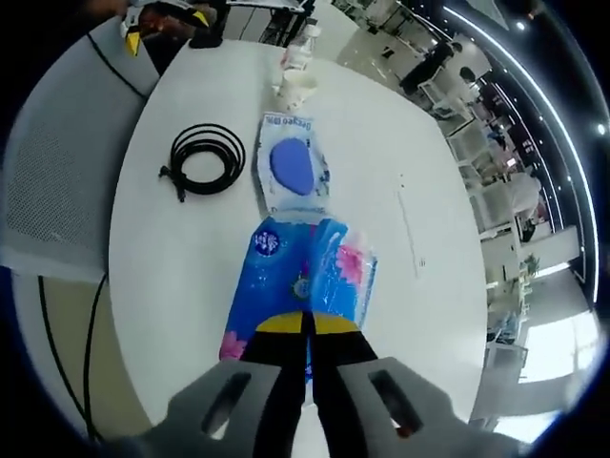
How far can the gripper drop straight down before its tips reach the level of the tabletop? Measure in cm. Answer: The drop is 15.3 centimetres.
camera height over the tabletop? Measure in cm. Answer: It's 27.5 centimetres up.
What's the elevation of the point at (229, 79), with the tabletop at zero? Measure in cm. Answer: It's 0.0 centimetres up.
